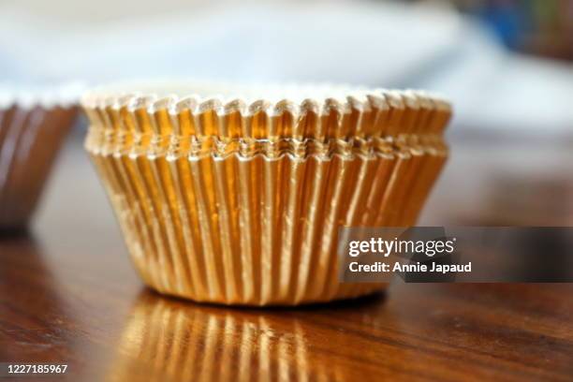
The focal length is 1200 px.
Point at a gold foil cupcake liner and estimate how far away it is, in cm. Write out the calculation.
Position in the image: (255, 203)
Opposite edges: (114, 206), (423, 200)
Size in the image = √((423 − 114)² + (206 − 200)²) = 309 px
Physical size ≈ 5.7 cm
Distance from the camera = focal length × physical size ÷ size in the image = 1200 × 5.7 ÷ 309 = 22.1 cm
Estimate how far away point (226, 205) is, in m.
0.22
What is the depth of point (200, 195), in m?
0.22
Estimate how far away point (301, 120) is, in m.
0.21
